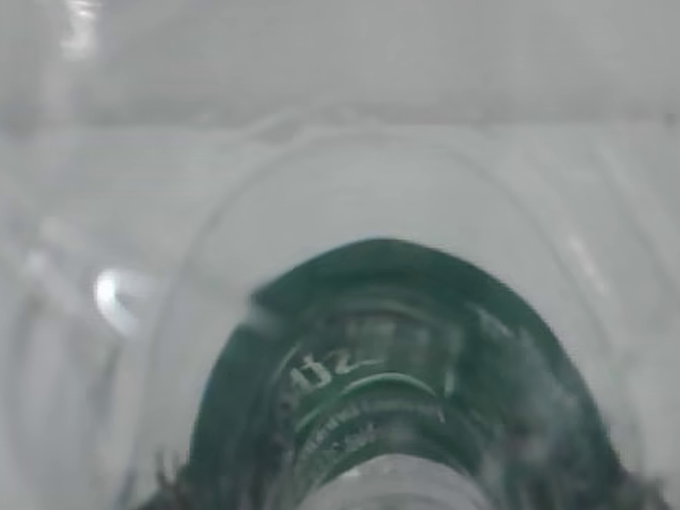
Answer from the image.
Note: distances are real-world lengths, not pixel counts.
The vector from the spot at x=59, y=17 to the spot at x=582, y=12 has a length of 9 inches.
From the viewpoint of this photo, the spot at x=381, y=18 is 13 inches away.
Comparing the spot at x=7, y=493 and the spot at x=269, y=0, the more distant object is the spot at x=269, y=0.
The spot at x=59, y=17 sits 14 inches from the camera.
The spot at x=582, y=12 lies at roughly 13 inches from the camera.
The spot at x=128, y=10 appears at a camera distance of 14 inches.
